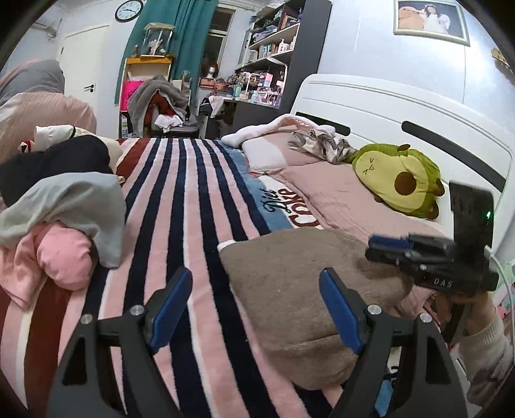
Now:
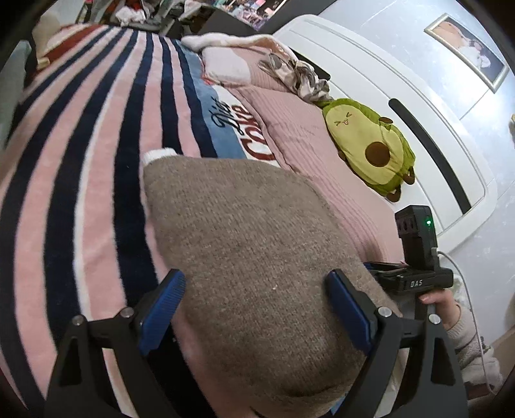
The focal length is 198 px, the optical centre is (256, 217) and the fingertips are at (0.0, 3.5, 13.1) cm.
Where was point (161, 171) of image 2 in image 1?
[228, 252]
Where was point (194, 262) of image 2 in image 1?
[252, 296]
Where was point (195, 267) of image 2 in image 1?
[253, 299]
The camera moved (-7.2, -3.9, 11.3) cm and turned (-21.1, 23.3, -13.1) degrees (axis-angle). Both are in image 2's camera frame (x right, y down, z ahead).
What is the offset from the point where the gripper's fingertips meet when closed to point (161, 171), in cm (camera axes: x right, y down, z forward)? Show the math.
Same point in image 1: (228, 252)
Lens distortion: too large to triangulate
Depth: about 16.2 cm
Right of the camera: about -8.6 cm
Down from the camera: about -4.2 cm
Offset = (right, down, depth) - fingertips = (-8.6, -4.2, 16.2) - (0.0, 3.5, 13.1) = (-8.6, -7.7, 3.1) cm
Would closing now pinch that exact spot? no
